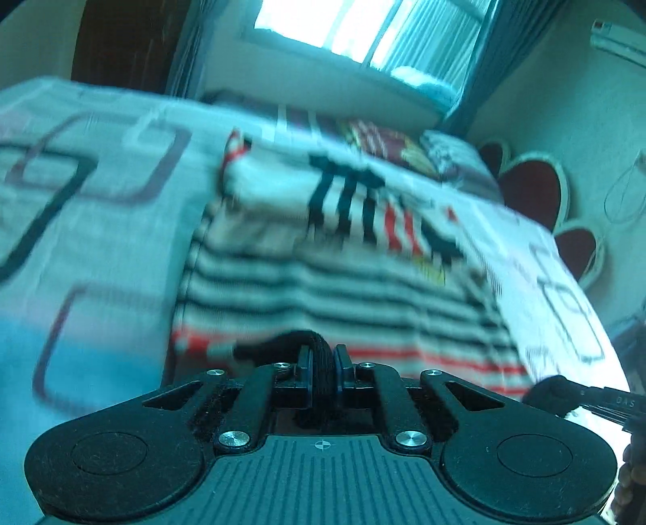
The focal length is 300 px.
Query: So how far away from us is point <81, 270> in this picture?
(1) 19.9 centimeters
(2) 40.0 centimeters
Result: (1) 19.9 centimeters
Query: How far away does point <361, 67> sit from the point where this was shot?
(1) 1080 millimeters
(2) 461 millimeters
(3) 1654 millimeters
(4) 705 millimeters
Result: (3) 1654 millimeters
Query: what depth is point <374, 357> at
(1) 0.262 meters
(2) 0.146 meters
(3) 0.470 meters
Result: (1) 0.262 meters
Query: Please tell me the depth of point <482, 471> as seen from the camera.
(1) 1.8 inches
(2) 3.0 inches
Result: (1) 1.8 inches
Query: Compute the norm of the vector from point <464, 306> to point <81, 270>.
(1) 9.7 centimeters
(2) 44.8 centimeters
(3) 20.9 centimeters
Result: (2) 44.8 centimeters
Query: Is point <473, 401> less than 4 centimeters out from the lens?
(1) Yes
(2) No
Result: (2) No
